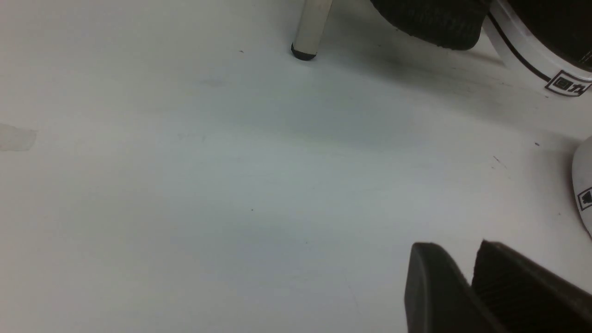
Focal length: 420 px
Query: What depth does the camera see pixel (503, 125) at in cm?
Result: 41.4 cm
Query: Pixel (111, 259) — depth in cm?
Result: 21.0 cm
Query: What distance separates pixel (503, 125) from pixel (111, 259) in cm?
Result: 37.0 cm
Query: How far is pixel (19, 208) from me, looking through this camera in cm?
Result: 21.5 cm
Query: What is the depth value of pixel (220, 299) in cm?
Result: 21.2 cm
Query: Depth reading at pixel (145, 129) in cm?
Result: 27.6 cm
